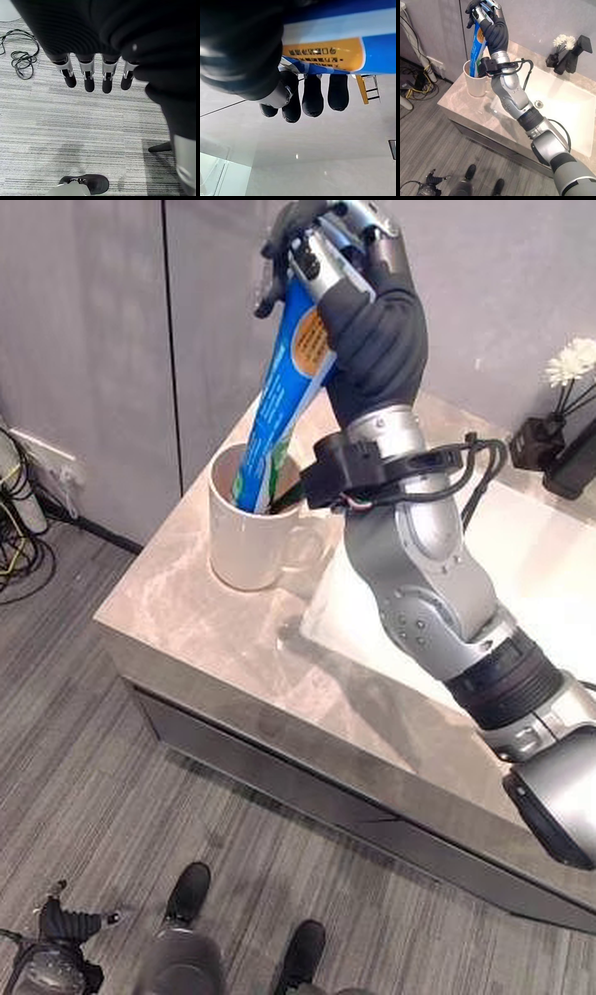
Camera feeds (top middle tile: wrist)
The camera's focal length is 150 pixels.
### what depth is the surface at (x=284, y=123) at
I'd estimate 77 cm.

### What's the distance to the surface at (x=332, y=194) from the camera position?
Somewhere near 103 cm.

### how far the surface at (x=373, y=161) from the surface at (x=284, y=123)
Approximately 74 cm.

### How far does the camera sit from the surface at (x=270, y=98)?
About 9 cm.

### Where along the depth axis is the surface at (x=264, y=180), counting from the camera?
The camera is 128 cm from the surface at (x=264, y=180).

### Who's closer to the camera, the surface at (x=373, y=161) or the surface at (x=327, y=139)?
Closer: the surface at (x=327, y=139)

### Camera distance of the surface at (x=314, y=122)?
Its depth is about 75 cm.

